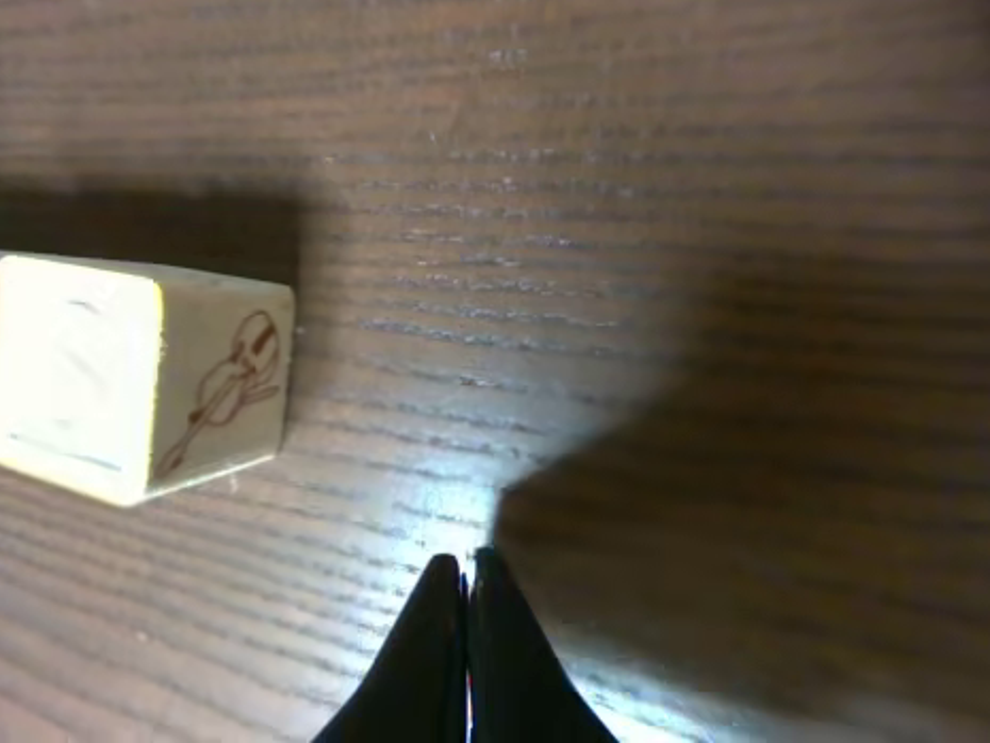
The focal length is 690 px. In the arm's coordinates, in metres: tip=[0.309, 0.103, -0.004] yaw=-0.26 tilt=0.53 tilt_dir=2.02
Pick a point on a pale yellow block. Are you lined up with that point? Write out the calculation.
Pale yellow block: pixel (99, 392)
Going straight down, the gripper lands at: (478, 584)
Gap right in the picture ≈ -0.042 m
Gap up in the picture ≈ 0.029 m
Picture right, in the arm's axes = (cos(yaw), sin(yaw)) = (cos(-0.26), sin(-0.26)) = (0.966, -0.257)
Picture up, in the arm's axes = (-sin(yaw), cos(yaw)) = (0.257, 0.966)
Move = gap right · picture right + gap up · picture up = -0.042 · (0.966, -0.257) + 0.029 · (0.257, 0.966) = (-0.033, 0.039) m
New position = tip + move = (0.309, 0.103) + (-0.033, 0.039) = (0.276, 0.142) m
Length of the move = √((-0.033)² + 0.039²) = 0.051 m
Lined up (within 0.02 m)? 0.051 ≥ 0.02, so no
